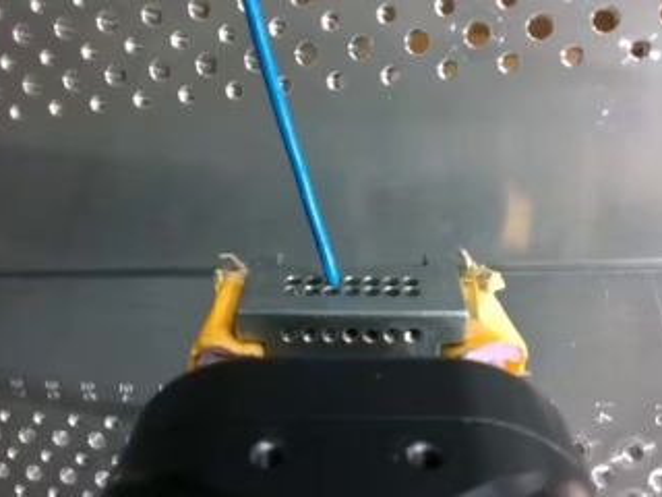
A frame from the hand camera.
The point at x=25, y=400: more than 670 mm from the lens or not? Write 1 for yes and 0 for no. 0
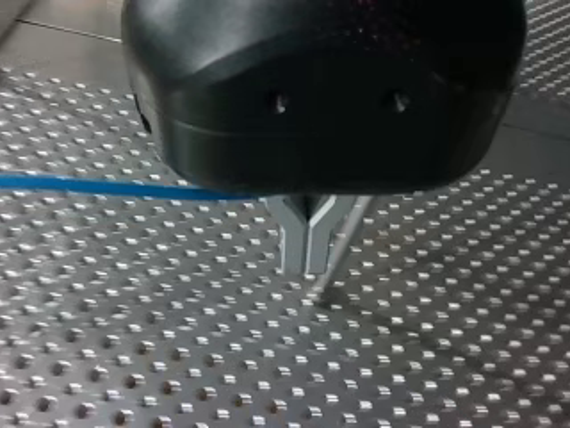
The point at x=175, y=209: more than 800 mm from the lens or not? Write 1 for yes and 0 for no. 0
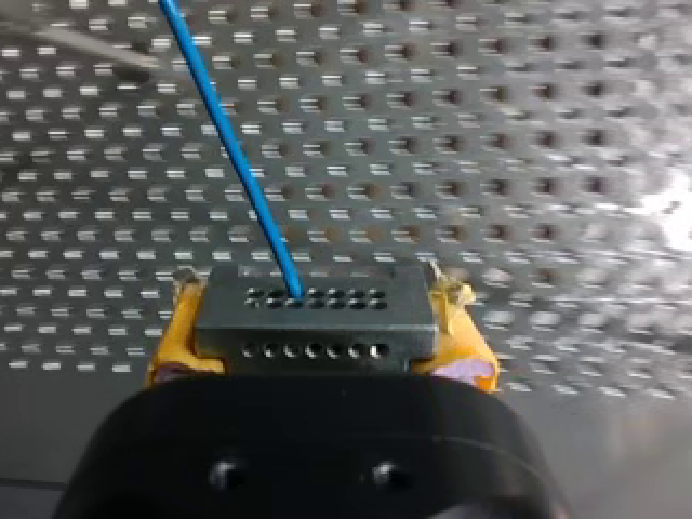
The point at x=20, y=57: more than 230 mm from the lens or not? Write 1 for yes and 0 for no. 1
